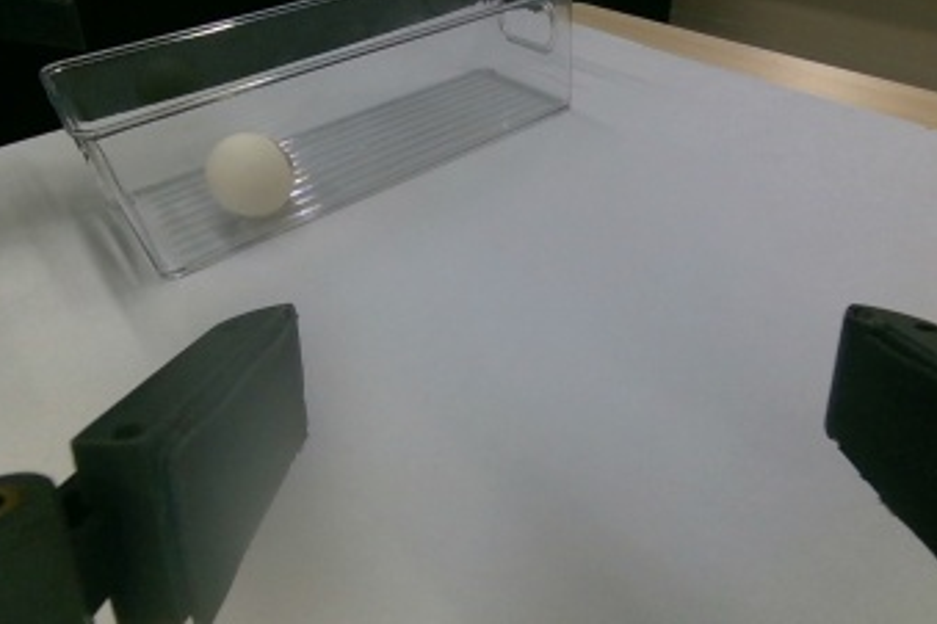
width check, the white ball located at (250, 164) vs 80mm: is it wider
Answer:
nope
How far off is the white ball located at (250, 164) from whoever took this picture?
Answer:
about 26.9cm
